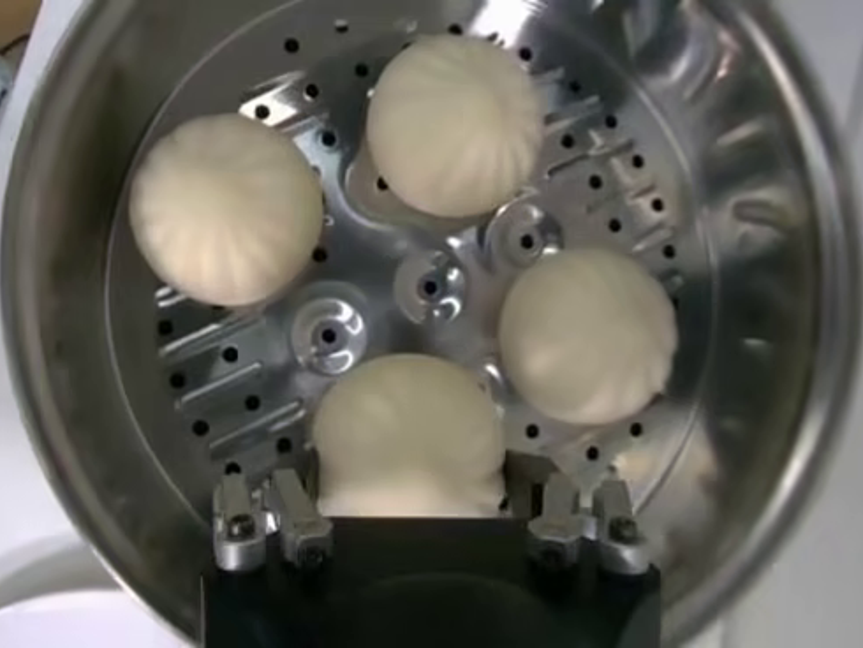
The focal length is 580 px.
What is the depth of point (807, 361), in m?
0.21
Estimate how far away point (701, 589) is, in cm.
19.8
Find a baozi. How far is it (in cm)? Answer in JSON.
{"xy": [405, 419], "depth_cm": 22.0}
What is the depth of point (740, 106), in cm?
22.6
